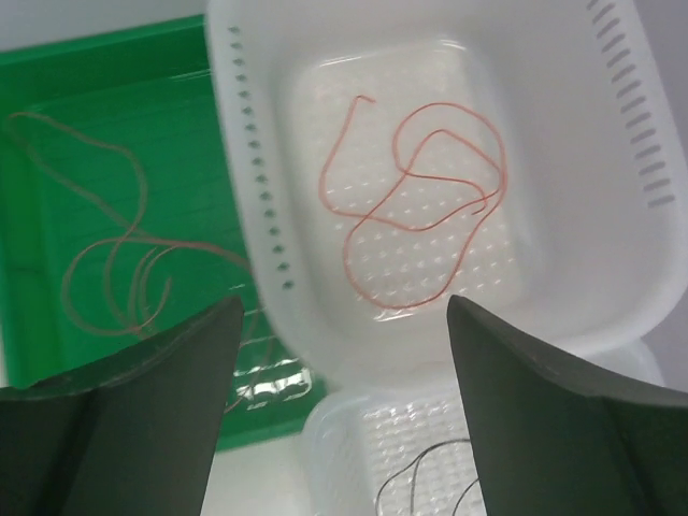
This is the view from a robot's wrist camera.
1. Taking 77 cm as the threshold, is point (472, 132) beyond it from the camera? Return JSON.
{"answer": false}
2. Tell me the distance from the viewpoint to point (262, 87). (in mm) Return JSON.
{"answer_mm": 342}
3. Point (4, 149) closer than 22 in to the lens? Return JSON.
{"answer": true}
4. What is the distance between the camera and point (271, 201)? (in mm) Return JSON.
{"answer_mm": 269}
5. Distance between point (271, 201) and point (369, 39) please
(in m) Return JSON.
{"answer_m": 0.260}
